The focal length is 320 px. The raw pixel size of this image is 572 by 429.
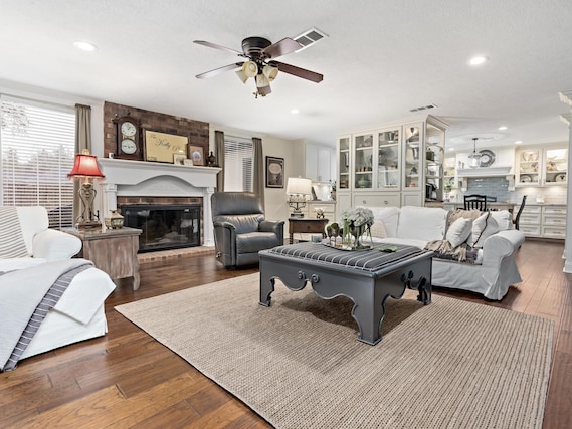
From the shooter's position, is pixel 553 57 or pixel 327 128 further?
pixel 327 128

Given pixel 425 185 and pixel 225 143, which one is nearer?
pixel 425 185

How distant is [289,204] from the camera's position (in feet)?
22.9

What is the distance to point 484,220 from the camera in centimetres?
326

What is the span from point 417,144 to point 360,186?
1.31m

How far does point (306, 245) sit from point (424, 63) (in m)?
2.22

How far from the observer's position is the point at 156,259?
476 centimetres

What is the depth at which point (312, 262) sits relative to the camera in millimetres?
2262

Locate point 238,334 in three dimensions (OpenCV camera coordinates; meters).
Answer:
(-0.32, 0.81, 2.16)

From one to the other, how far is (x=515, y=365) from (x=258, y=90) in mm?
2760

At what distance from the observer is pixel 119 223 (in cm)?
346

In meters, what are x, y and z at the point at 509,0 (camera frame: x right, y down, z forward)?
(1.54, -1.47, 2.11)

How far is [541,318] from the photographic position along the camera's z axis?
237 centimetres

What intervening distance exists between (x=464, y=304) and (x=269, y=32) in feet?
9.40

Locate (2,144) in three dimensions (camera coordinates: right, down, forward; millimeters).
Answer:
(-3546, -883, 4110)

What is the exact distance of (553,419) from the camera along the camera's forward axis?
1297 millimetres

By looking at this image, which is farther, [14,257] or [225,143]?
[225,143]

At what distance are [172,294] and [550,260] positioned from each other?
5.48 meters

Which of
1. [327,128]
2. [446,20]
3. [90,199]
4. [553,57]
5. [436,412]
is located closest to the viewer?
[436,412]

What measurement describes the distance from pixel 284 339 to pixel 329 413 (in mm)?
749

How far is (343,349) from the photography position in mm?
1917

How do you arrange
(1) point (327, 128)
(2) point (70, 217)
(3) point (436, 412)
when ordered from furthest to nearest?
1. (1) point (327, 128)
2. (2) point (70, 217)
3. (3) point (436, 412)

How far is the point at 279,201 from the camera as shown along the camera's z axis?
718 centimetres
